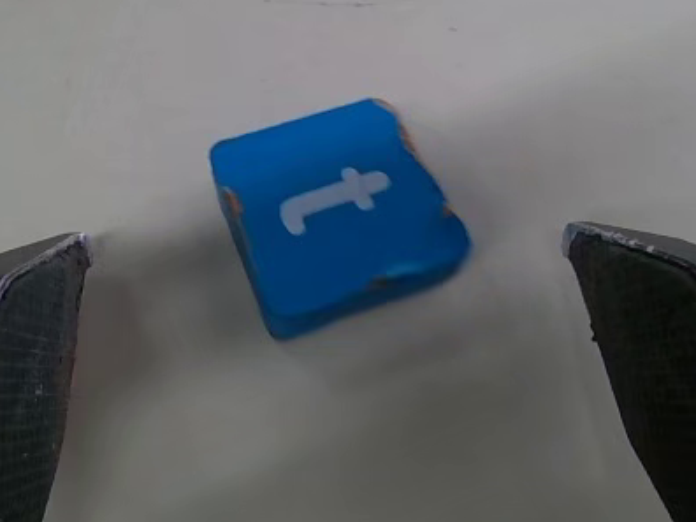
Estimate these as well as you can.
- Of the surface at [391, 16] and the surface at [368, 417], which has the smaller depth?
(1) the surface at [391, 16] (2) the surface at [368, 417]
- (2) the surface at [368, 417]
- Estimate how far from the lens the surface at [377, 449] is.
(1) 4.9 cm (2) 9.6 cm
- (2) 9.6 cm
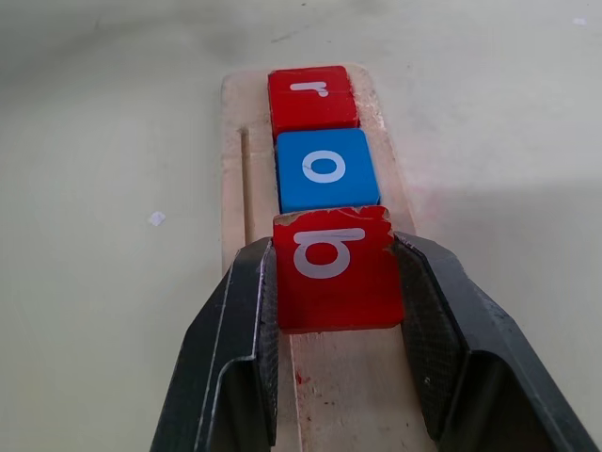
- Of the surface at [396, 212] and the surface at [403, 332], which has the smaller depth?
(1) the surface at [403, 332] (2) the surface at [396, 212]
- (1) the surface at [403, 332]
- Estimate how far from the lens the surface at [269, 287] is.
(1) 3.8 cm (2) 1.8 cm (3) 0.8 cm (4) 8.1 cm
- (4) 8.1 cm
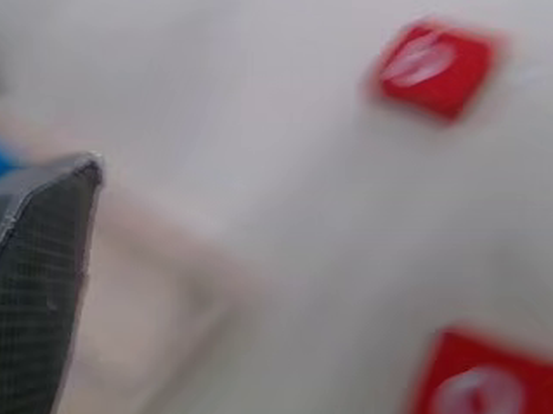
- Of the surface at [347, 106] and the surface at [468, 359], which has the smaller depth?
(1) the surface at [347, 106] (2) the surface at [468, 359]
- (2) the surface at [468, 359]
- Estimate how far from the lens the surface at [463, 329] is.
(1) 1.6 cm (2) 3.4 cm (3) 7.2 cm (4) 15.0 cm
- (4) 15.0 cm
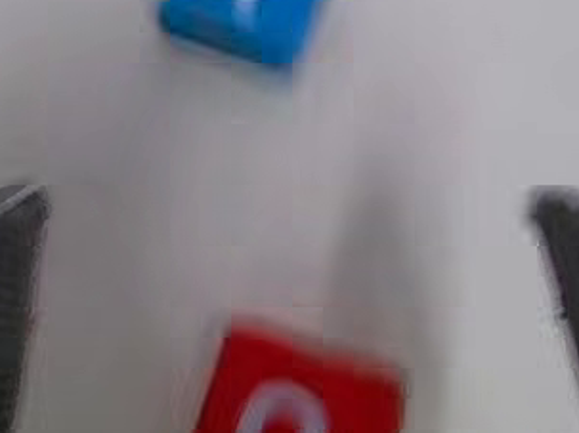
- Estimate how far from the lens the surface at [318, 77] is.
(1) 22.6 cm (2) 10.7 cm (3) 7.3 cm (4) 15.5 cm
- (4) 15.5 cm
